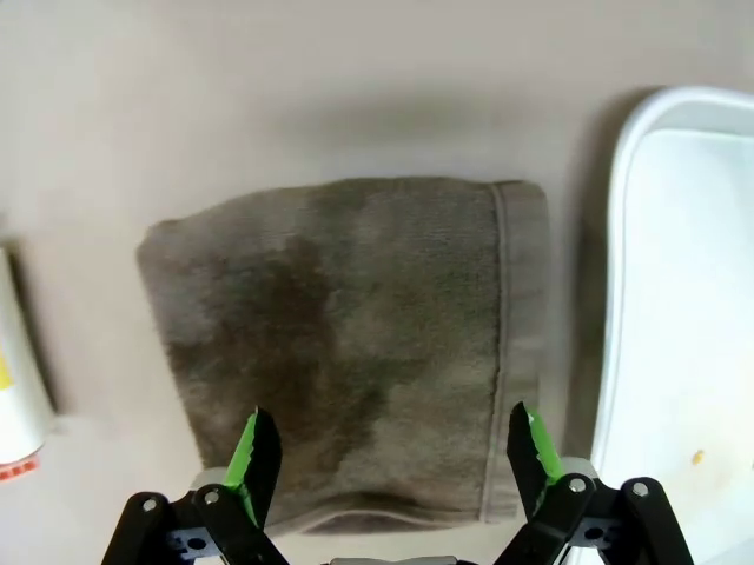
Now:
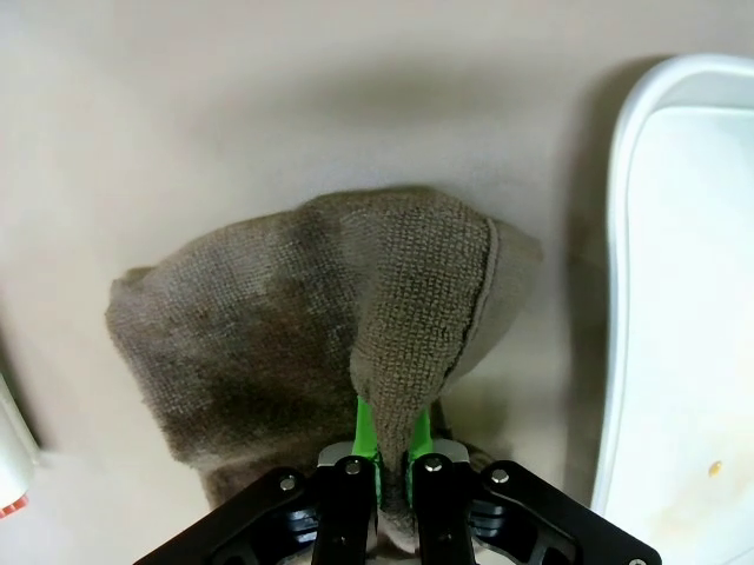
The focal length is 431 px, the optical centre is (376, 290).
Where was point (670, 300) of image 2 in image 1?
[658, 294]
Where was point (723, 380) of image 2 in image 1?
[705, 372]
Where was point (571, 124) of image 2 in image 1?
[581, 139]
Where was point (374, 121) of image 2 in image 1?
[420, 123]
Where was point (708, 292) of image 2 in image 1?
[691, 290]
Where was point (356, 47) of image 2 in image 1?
[410, 61]
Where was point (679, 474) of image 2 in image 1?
[664, 460]
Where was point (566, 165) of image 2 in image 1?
[574, 172]
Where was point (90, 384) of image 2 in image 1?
[123, 345]
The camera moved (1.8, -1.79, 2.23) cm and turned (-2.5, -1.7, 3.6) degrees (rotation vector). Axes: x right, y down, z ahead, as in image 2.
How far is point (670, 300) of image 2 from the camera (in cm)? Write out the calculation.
Match in image 1: (658, 294)
Lens distortion: too large to triangulate
Estimated depth: about 14.1 cm
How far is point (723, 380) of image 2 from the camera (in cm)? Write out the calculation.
Match in image 1: (705, 372)
Lens distortion: too large to triangulate
Estimated depth: about 15.2 cm
